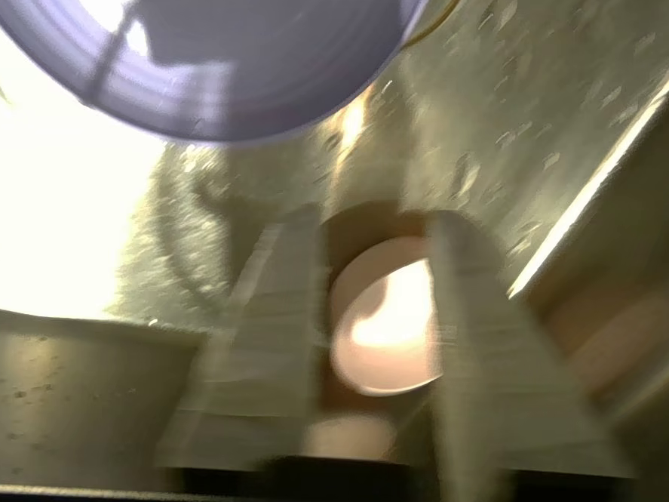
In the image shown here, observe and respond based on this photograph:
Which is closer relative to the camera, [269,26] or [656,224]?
[269,26]

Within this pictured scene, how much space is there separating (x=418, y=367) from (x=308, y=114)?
0.664ft

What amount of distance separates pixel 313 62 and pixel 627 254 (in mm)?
288

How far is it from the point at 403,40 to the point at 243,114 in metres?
0.09

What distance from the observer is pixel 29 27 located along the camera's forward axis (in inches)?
8.49

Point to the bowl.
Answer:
[382, 322]

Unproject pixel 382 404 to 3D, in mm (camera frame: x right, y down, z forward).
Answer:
(38, 124, 393)

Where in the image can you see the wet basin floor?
(491,97)

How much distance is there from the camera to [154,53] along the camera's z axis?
9.60 inches

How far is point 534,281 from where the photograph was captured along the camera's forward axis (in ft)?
1.31

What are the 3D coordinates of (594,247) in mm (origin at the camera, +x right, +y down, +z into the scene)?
(205, -3, 383)

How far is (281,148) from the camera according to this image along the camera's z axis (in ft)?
0.95

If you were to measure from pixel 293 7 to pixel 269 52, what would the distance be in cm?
2.5

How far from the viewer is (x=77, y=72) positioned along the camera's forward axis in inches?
8.98

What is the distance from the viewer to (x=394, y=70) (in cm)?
28.6

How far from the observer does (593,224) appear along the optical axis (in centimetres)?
37.8

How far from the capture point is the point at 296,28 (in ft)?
0.85
